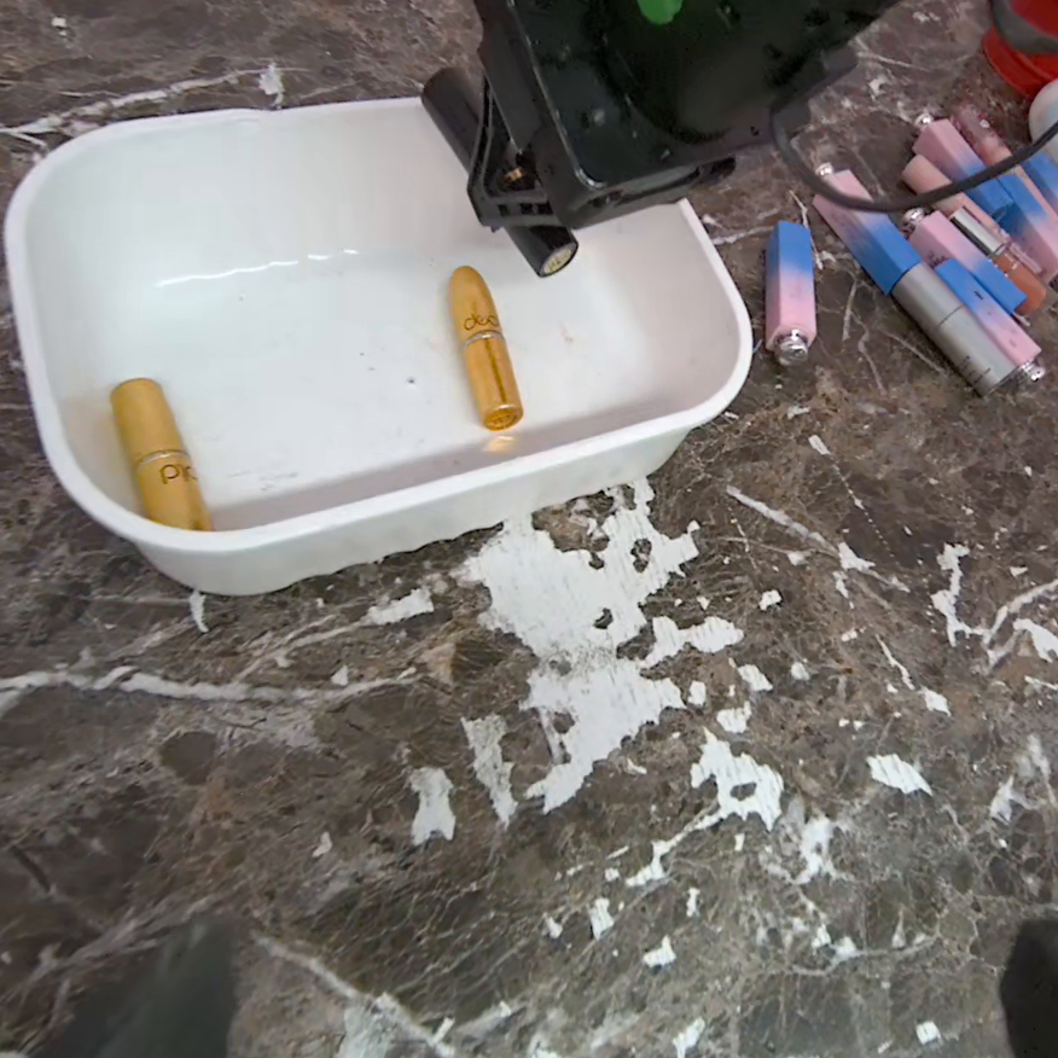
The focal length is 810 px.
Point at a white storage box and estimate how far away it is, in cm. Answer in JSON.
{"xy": [231, 254], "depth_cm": 33.9}
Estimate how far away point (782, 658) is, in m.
0.337
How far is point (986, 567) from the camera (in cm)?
38.8
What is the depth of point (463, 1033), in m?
0.250
